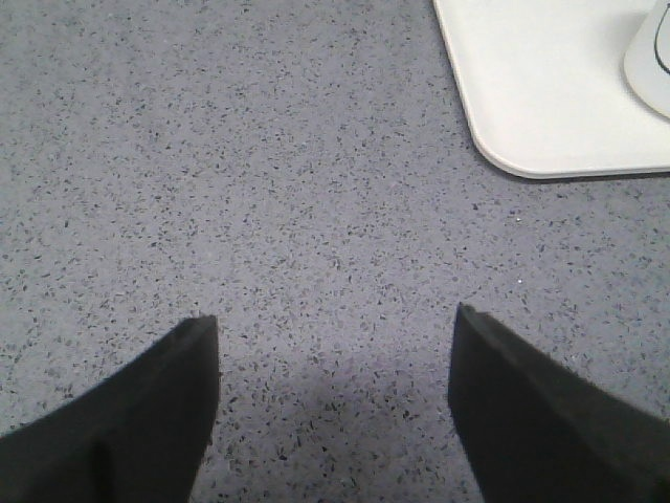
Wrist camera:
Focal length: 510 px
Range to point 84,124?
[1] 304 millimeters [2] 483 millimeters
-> 1
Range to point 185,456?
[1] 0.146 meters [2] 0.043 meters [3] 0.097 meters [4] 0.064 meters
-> 3
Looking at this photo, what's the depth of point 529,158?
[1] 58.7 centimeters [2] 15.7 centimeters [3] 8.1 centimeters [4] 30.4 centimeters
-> 4
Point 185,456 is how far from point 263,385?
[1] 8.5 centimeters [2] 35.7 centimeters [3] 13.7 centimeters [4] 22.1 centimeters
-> 3
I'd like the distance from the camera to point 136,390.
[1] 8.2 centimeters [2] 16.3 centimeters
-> 1
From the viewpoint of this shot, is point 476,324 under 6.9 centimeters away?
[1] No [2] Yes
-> 1
